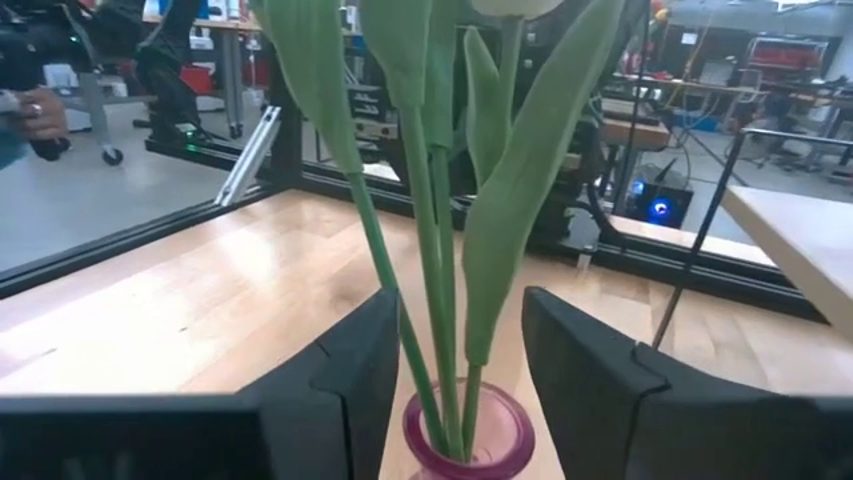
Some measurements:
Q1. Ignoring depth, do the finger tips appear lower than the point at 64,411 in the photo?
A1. no

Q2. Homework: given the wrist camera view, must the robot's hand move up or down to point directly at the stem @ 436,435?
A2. down

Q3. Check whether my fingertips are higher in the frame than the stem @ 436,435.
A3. yes

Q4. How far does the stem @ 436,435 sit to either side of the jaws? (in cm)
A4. 0.7 cm to the left

